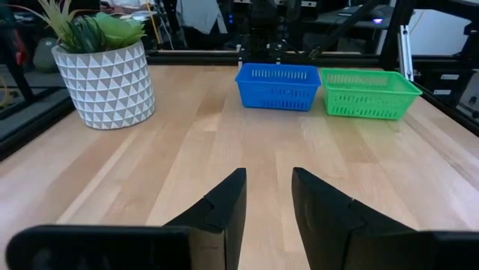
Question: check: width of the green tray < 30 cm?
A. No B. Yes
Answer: B

